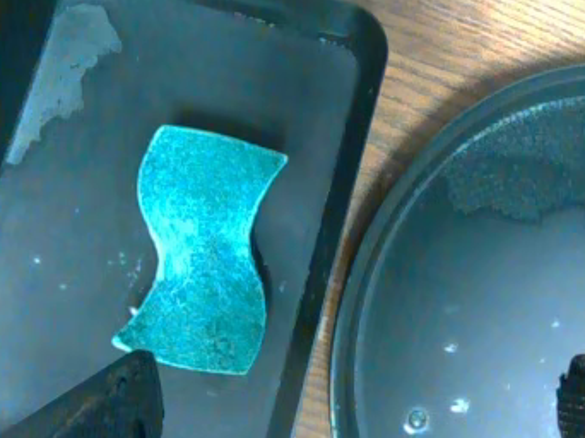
In the gripper's frame, the tray at (142,38) sits relative to its pointing line, up or down, at 1.1 cm up.
The forward distance from the fingertips along the gripper's axis to the sponge at (207,173) is 17.9 cm.
To be in line with the tray at (142,38), the fingertips should slide 12.2 cm to the left.
Along the tool axis, the tray at (142,38) sits beyond the tool tip by 24.1 cm.
